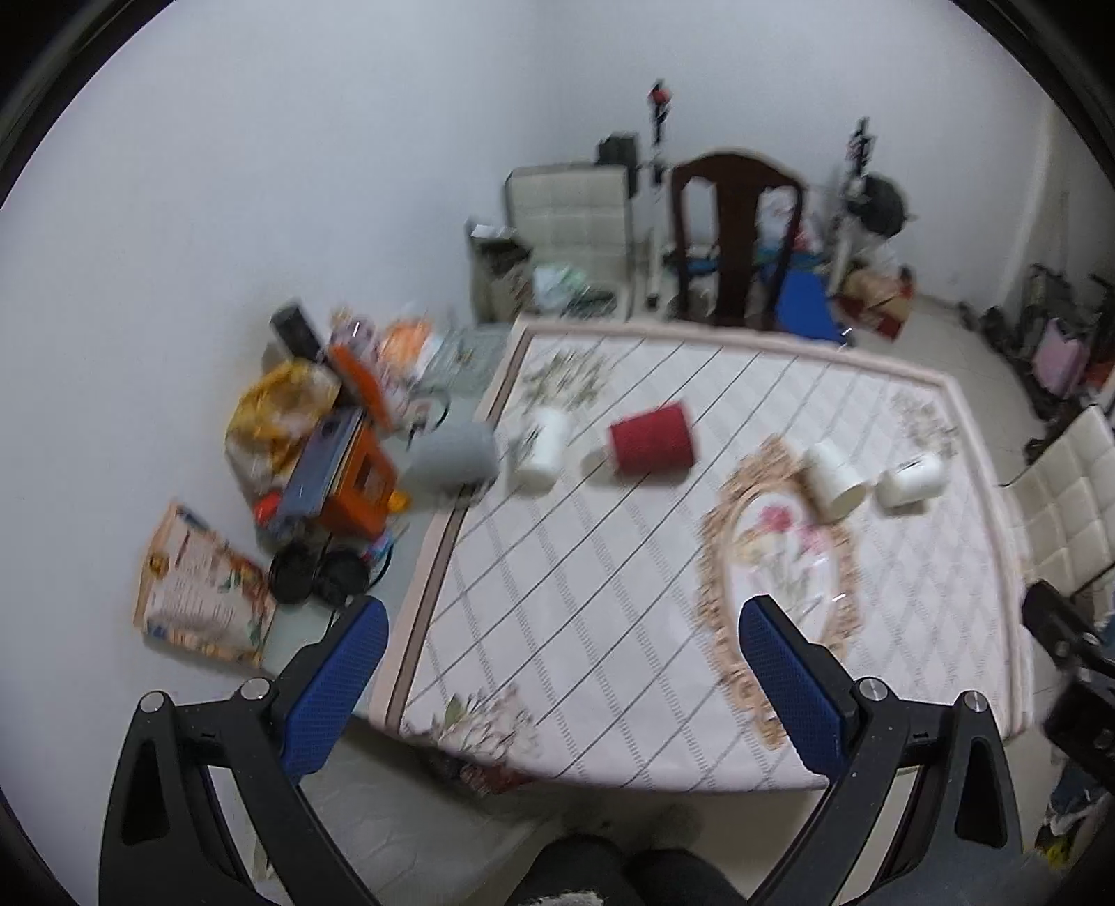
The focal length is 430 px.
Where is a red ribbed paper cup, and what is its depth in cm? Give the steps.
Position in the image: (652, 442)
Opposite edges: (609, 452), (691, 433)
Size in the image = √((691 − 609)² + (452 − 433)²) = 84 px
Physical size ≈ 10.2 cm
Distance = focal length × physical size / size in the image = 430 × 10.2 / 84 = 52.2 cm
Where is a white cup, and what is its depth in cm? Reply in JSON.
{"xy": [837, 488], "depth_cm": 44.4}
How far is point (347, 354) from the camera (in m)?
0.522
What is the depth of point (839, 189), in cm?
153.9
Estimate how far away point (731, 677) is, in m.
0.401
